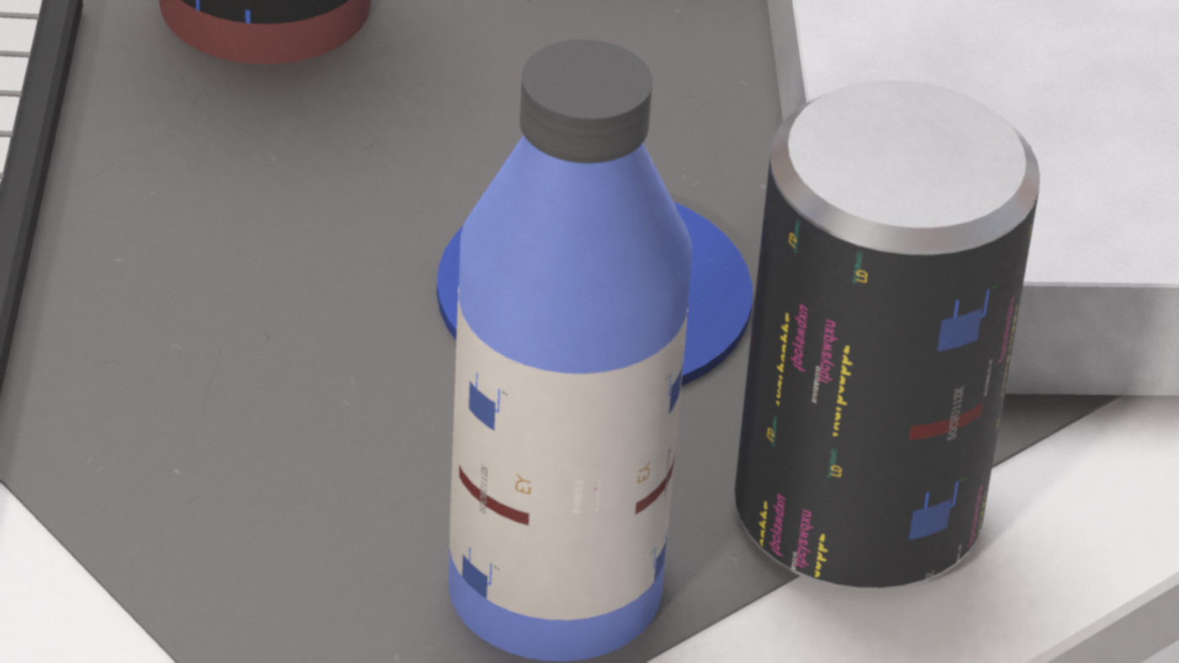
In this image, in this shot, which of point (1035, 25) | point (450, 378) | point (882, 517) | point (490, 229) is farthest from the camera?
point (1035, 25)

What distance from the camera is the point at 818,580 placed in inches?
36.91

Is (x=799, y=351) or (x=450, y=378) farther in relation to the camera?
(x=450, y=378)

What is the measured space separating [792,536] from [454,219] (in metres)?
0.170

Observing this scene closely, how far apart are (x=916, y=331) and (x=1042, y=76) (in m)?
0.190

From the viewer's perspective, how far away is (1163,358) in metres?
0.996

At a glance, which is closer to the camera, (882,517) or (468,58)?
(882,517)

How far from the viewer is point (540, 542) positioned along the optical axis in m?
0.891

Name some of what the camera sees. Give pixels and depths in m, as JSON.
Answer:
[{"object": "bottle", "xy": [568, 368], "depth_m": 0.853}]

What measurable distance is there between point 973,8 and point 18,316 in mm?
293

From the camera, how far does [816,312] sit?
0.884 m

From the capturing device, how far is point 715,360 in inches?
39.50

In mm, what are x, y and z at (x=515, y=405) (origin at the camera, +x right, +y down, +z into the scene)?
(-18, 18, 865)

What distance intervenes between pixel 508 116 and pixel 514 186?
24.6 cm

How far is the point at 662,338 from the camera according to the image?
33.84 inches

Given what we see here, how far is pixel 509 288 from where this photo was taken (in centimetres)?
84.5

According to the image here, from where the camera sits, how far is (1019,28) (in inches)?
41.88

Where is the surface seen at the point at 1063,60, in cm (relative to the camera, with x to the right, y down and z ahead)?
(13.7, -7.8, 105.3)
